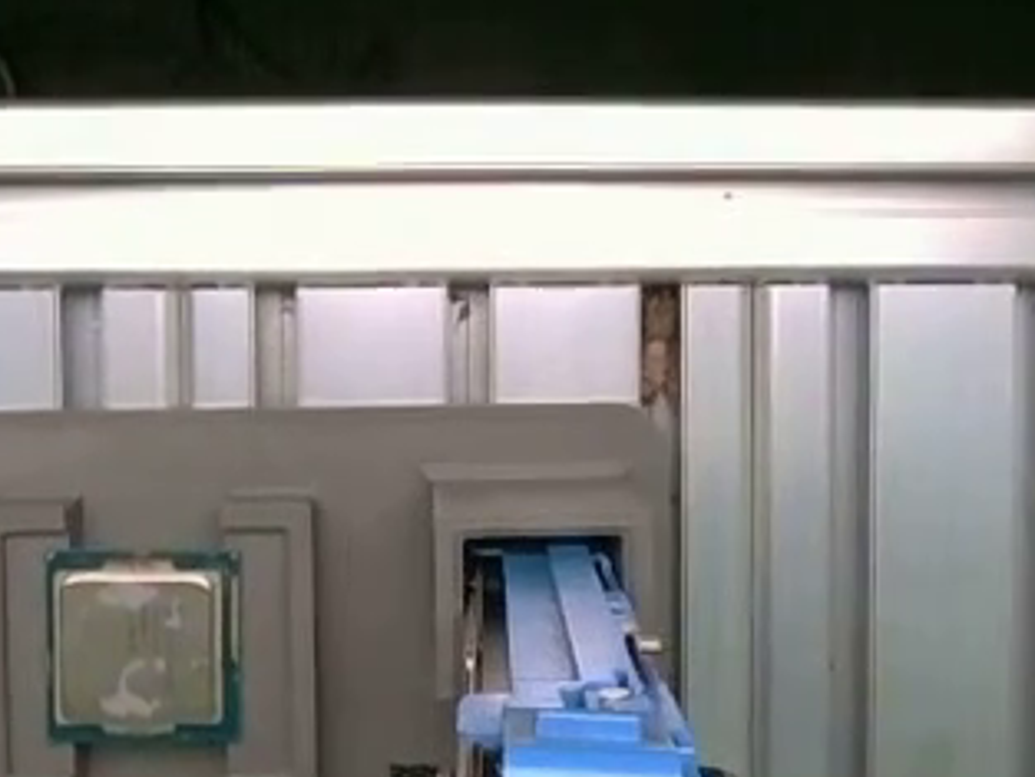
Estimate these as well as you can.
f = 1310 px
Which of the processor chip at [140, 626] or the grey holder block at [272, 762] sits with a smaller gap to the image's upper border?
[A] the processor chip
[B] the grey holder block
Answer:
A
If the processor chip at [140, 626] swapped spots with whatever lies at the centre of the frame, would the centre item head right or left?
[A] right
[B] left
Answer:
B
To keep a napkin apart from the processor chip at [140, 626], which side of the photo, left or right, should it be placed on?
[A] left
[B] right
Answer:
B
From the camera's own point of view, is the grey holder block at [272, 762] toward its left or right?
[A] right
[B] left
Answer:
B
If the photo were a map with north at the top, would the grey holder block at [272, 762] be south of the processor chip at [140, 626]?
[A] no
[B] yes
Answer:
B
